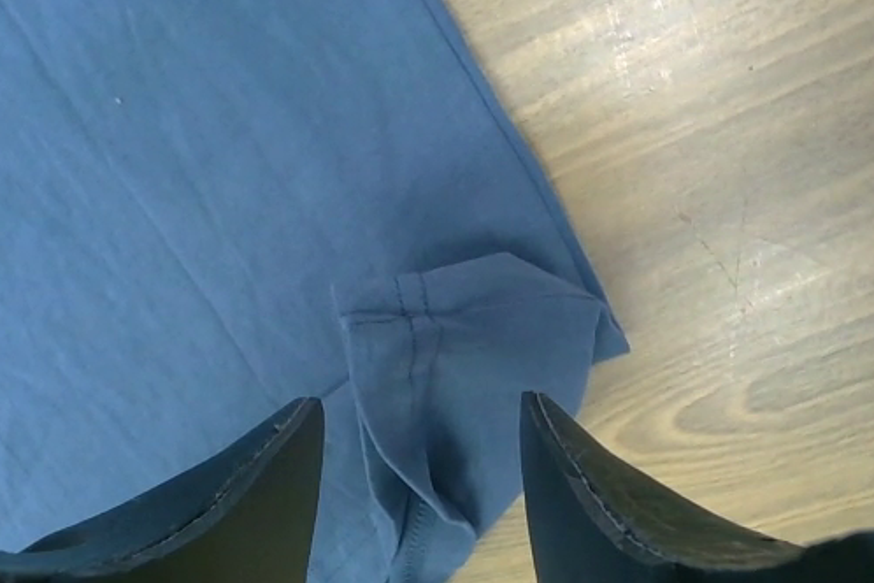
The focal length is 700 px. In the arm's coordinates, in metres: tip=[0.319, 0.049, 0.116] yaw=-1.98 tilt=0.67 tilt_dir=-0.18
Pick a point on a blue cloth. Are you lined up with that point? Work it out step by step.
Blue cloth: pixel (207, 176)
Spot straight below the gripper: (462, 343)
Offset right in the picture ≈ -0.092 m
Offset up in the picture ≈ 0.049 m
Picture right, in the arm's axes = (cos(yaw), sin(yaw)) = (cos(-1.98), sin(-1.98)) = (-0.398, -0.917)
Picture up, in the arm's axes = (-sin(yaw), cos(yaw)) = (0.917, -0.398)
Move = offset right × picture right + offset up × picture up = -0.092 × (-0.398, -0.917) + 0.049 × (0.917, -0.398) = (0.082, 0.065) m
New position = tip + move = (0.319, 0.049) + (0.082, 0.065) = (0.401, 0.114) m
Distance to move = √(0.082² + 0.065²) = 0.105 m
Lined up (within 0.02 m)? 0.105 ≥ 0.02, so no
